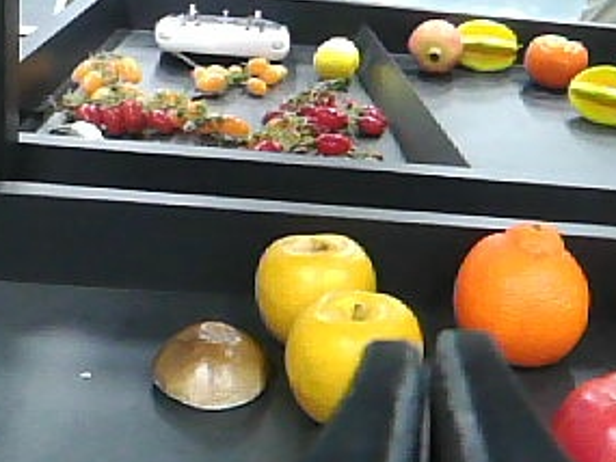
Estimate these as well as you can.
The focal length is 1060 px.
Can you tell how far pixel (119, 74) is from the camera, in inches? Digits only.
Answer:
51.0
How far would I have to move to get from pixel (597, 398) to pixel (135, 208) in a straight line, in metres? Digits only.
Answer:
0.384
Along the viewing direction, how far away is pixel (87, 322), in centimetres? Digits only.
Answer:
79.0
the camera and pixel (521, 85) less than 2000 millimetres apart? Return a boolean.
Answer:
True
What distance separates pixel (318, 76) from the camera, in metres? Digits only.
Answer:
1.437
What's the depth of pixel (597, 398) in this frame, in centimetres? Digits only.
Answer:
57.0
